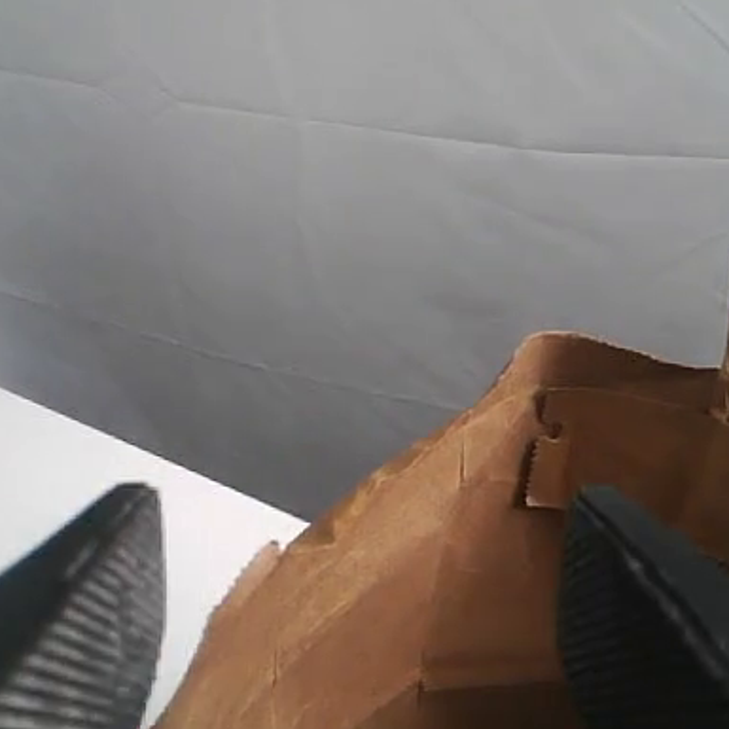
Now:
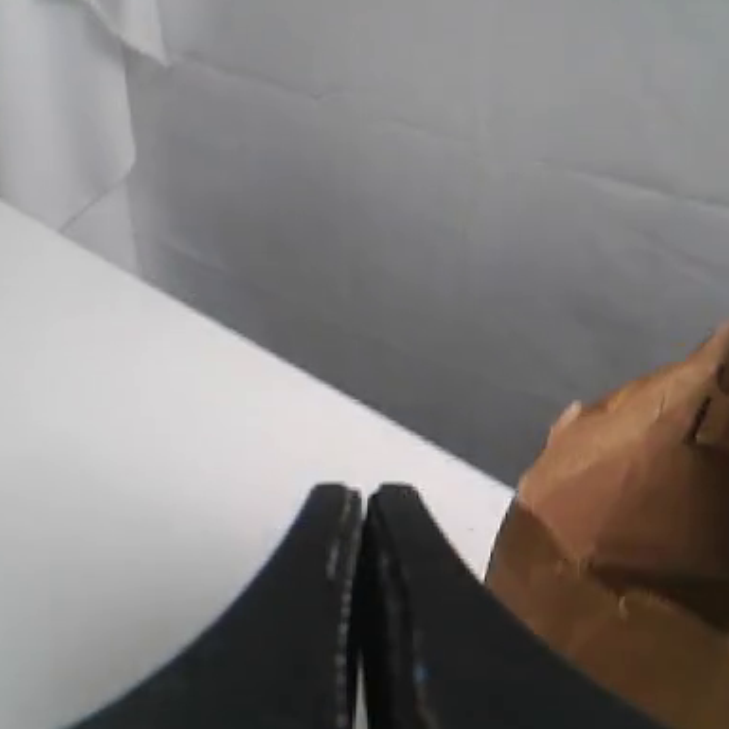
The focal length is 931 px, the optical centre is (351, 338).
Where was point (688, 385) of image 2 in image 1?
[495, 432]
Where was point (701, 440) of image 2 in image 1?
[533, 501]
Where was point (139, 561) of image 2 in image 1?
out of view
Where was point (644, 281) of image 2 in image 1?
[501, 252]
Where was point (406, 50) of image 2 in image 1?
[181, 14]
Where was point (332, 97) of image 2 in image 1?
[113, 84]
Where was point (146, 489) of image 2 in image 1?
out of view
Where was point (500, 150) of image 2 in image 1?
[312, 120]
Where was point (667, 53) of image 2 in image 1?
out of view
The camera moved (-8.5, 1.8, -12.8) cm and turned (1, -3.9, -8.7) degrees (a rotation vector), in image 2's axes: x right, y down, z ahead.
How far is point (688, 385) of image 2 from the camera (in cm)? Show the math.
In image 1: (495, 432)
Lens distortion: small
Corrected for the turn = (495, 432) rotated by (-1, 3.9, 8.7) degrees = (543, 476)
Parallax in x = 543 - 688 = -145 px
Pixels from centre = 543 - 351 = 192 px
Depth = (focal length * move right - pixels from centre * move ahead) / parallax = (931 * (-8.5) - 192 * (-12.8)) / (-145) = (-7913.5 - (-2457.6)) / (-145) = -5455.9 / (-145) = 37.6 cm
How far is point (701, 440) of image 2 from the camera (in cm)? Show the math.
In image 1: (533, 501)
Lens distortion: small
Corrected for the turn = (533, 501) rotated by (-1, 3.9, 8.7) degrees = (572, 551)
Parallax in x = 572 - 701 = -129 px
Pixels from centre = 572 - 351 = 221 px
Depth = (focal length * move right - pixels from centre * move ahead) / parallax = (931 * (-8.5) - 221 * (-12.8)) / (-129) = (-7913.5 - (-2828.8)) / (-129) = -5084.7 / (-129) = 39.4 cm
